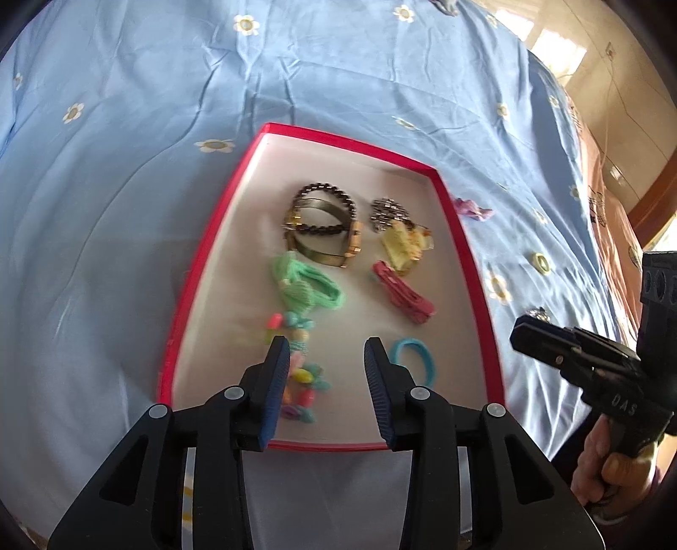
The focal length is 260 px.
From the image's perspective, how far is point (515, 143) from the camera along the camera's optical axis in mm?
455

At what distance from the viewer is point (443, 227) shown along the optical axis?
0.253 metres

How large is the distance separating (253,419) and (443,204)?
0.275 m

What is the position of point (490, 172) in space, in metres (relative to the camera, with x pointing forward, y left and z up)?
(0.394, -0.312, 0.201)

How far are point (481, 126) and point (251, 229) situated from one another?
21.88 inches

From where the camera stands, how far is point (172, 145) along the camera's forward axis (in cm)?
22.0

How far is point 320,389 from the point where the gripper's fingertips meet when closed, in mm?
33

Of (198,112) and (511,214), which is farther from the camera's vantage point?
(511,214)

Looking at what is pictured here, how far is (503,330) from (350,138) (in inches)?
10.10

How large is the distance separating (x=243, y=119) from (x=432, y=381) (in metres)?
0.366

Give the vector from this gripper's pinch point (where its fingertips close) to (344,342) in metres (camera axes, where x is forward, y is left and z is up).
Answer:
(0.034, -0.012, -0.006)

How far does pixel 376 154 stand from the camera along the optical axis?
27.6 cm

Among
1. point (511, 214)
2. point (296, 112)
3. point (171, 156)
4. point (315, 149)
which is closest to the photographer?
point (171, 156)

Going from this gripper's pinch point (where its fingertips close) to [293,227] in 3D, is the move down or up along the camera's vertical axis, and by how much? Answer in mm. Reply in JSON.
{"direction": "up", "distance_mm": 72}

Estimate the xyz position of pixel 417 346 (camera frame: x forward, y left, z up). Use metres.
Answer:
(0.175, -0.066, -0.049)

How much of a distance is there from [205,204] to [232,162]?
0.226 feet

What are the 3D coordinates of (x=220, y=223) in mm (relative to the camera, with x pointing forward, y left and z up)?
(168, 74, 38)

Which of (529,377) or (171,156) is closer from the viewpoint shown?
(529,377)

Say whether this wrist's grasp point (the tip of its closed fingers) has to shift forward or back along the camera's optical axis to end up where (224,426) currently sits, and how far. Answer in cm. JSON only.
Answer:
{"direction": "back", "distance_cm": 7.0}

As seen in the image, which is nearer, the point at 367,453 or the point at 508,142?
the point at 367,453

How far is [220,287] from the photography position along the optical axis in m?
0.162

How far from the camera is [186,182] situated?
191 mm

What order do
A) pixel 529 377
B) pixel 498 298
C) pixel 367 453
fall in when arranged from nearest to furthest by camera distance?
pixel 367 453
pixel 529 377
pixel 498 298

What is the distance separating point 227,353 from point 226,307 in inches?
1.19

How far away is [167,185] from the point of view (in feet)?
0.598

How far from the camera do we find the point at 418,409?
7.0 cm

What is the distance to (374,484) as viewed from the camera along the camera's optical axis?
0.386 ft
